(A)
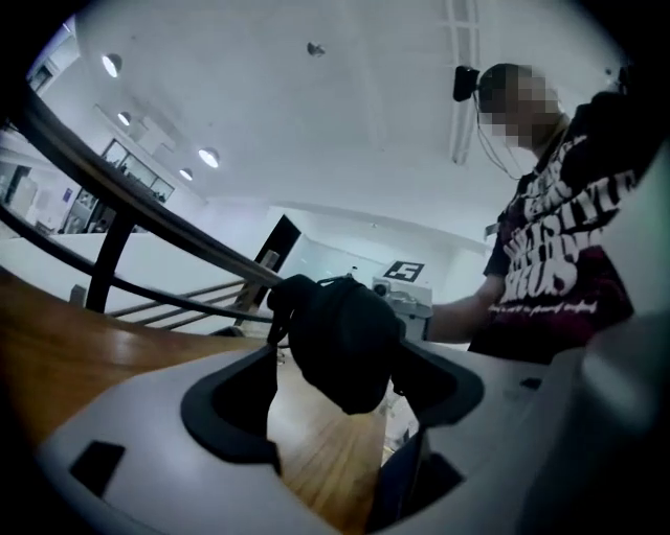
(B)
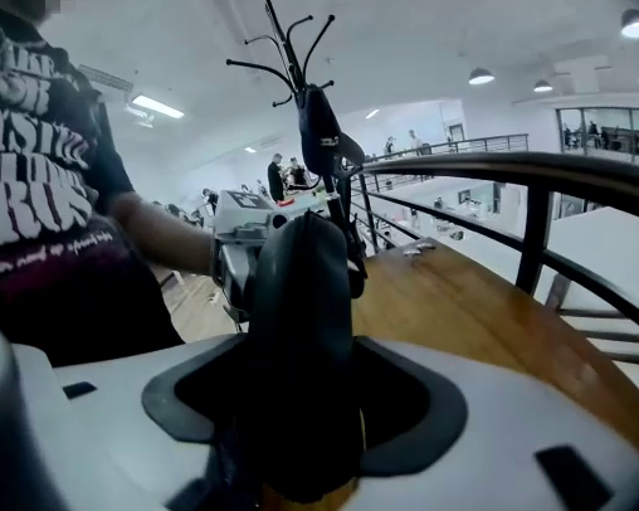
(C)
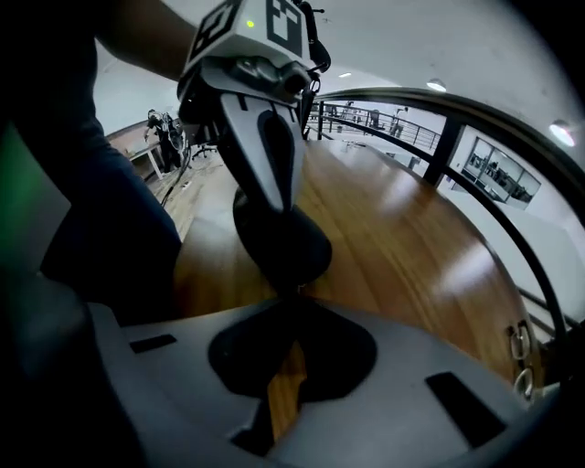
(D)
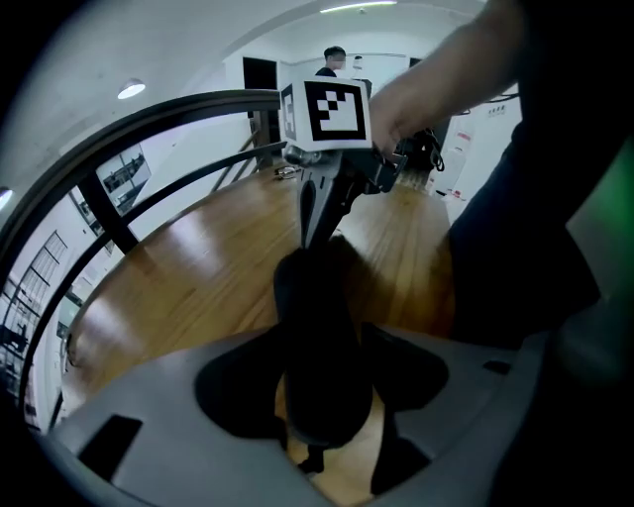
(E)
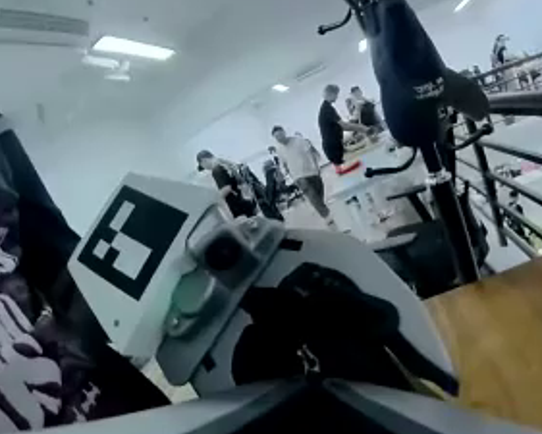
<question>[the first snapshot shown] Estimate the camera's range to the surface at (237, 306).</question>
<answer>Roughly 205cm.</answer>
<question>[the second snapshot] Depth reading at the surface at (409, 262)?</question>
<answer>I'd say 59cm.</answer>
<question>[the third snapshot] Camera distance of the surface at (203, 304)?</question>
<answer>It's roughly 12cm from the lens.</answer>
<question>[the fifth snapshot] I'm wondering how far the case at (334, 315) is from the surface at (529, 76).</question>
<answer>I'd say 584cm.</answer>
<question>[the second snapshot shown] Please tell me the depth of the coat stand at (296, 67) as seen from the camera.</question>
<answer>Estimated at 45cm.</answer>
